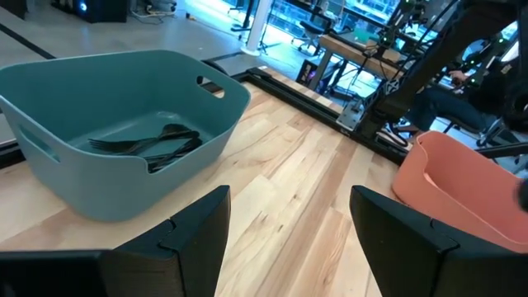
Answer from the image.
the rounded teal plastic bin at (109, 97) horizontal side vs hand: left
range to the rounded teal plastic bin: 388 mm
